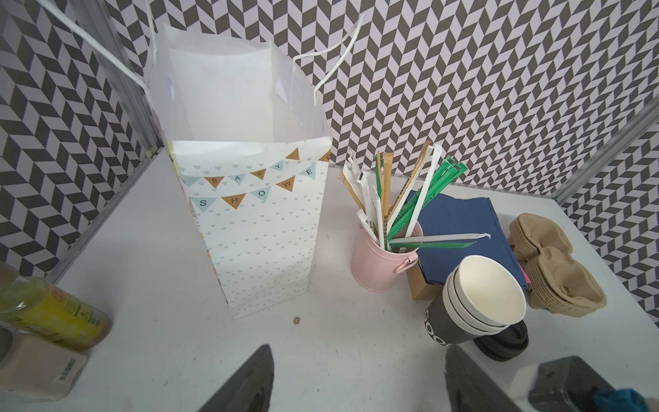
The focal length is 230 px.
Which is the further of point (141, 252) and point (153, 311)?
point (141, 252)

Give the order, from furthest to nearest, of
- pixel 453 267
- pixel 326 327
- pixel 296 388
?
pixel 453 267
pixel 326 327
pixel 296 388

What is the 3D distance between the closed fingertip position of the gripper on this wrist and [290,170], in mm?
144

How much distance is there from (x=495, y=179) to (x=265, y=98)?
685 mm

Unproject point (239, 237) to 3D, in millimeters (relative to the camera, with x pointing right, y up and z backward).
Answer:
(-108, -15, -225)

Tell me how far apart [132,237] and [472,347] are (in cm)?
59.1

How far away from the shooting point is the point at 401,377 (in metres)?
0.338

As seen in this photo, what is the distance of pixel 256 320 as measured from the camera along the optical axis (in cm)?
34.4

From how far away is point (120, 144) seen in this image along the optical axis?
46.8cm

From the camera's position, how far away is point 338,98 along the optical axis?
20.12 inches

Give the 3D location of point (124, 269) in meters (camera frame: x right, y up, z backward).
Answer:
(-0.343, -0.068, -0.349)

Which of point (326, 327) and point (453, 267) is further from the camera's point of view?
point (453, 267)

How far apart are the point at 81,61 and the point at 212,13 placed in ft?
0.740

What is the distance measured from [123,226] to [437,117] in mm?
666

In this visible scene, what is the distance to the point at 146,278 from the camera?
347mm

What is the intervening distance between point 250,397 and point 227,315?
0.317 m

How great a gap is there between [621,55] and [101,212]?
109.7cm

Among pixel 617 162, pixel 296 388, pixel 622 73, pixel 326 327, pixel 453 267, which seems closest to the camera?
pixel 296 388

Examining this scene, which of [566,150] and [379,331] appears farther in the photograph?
[566,150]

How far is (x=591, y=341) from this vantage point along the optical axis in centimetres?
45.0

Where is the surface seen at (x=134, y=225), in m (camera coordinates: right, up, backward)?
(-0.368, -0.005, -0.394)

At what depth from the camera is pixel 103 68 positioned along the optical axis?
1.377ft

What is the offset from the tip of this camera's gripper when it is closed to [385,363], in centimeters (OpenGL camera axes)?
(5.3, -14.7, -25.0)

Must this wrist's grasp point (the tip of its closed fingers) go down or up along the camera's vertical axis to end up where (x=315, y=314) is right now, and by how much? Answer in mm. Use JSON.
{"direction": "down", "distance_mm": 89}

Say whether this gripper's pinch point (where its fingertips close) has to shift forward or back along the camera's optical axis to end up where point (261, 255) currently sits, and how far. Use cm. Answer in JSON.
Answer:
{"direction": "forward", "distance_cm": 16.4}

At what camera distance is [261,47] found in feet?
0.967

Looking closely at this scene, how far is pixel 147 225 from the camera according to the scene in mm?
398
